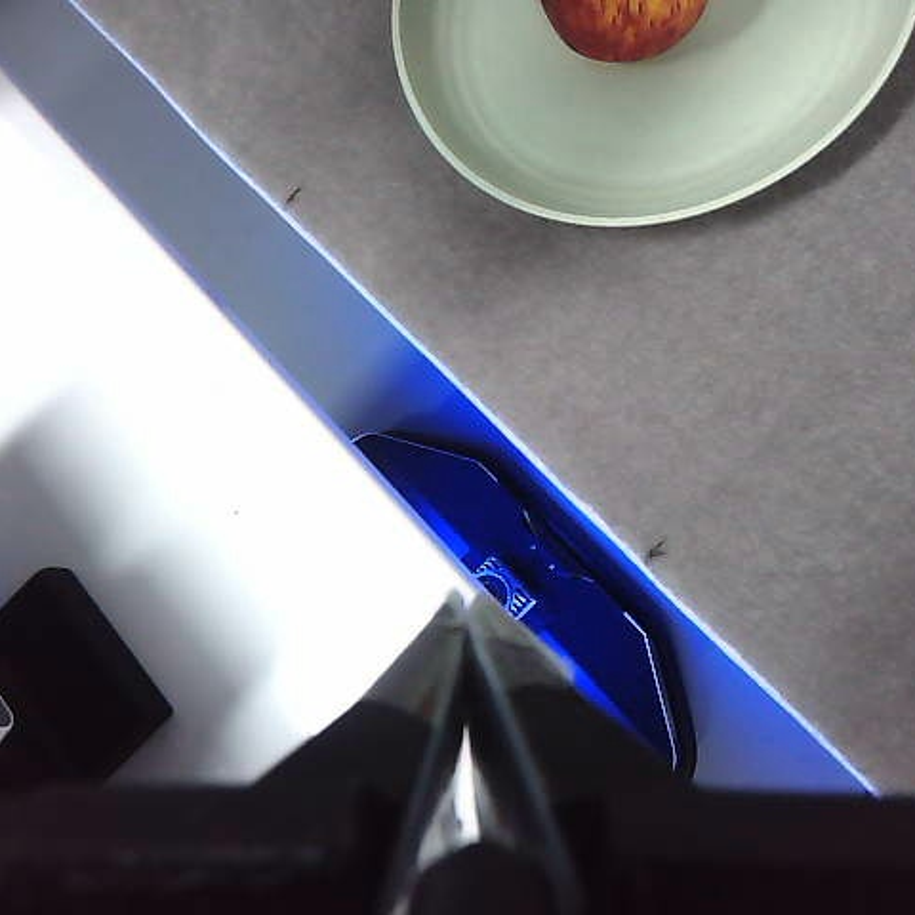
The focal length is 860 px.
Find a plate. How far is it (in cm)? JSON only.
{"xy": [570, 138], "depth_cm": 35.0}
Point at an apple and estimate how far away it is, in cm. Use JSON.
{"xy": [603, 29], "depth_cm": 31.3}
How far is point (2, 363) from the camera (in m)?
0.405
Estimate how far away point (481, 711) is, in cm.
10.8
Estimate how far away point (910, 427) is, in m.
0.305
